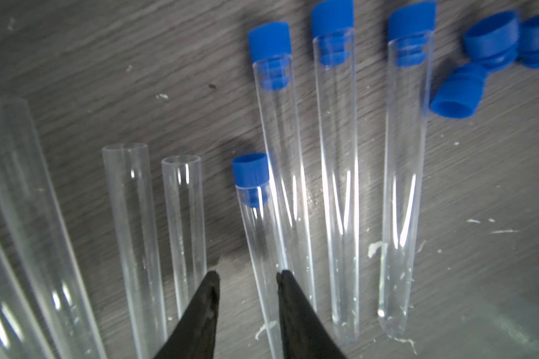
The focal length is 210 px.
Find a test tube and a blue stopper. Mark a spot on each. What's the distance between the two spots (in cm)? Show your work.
Test tube: at (411, 29), depth ≈ 8.3 cm
Blue stopper: at (458, 95), depth ≈ 9.1 cm
Difference across the image ≈ 3.6 cm
Depth difference = 9.1 - 8.3 = 0.8 cm
Total distance = sqrt(difference across the image^2 + depth difference^2) = sqrt(3.6^2 + 0.8^2) = 3.7 cm
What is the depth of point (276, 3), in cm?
8.3
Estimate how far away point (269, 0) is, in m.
0.082
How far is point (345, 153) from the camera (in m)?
0.101
